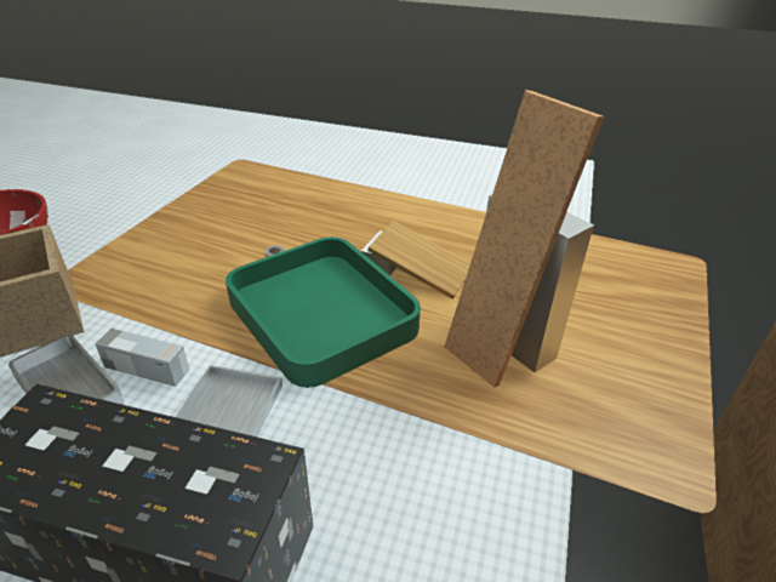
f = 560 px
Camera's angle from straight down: 52°
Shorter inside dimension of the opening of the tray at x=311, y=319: 13 cm
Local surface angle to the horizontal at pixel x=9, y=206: 69°
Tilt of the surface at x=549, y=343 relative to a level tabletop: 90°
